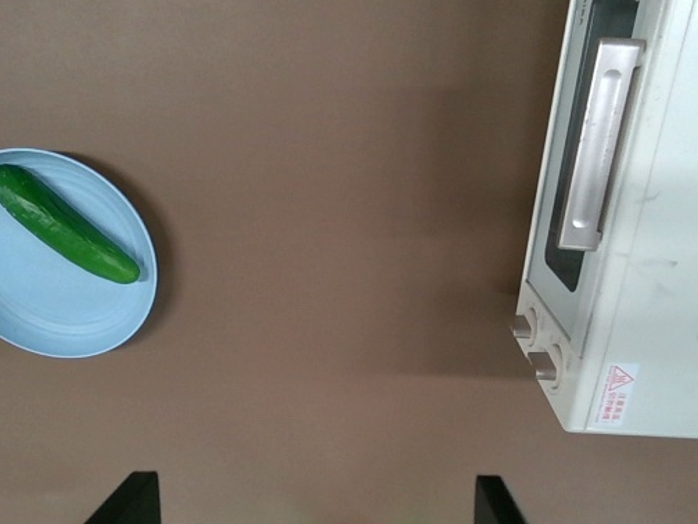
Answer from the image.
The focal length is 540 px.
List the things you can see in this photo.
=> A cucumber on a blue plate, a white toaster oven, and two dark gripper fingers are in view over a brown surface.
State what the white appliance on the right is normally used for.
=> It is normally used for toasting, baking or heating food.
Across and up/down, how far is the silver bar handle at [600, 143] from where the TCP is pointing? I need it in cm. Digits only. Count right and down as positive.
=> (16.2, -12.4)
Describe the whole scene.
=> A brown surface is seen from above, with a green cucumber on a light blue plate at the left. A white toaster oven with a silver handle and knobs sits at the right. Two dark gripper fingers poke in along the bottom edge.
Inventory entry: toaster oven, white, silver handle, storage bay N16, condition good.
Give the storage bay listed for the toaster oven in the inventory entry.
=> Bay N16
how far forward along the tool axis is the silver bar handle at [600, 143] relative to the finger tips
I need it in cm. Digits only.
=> 20.3
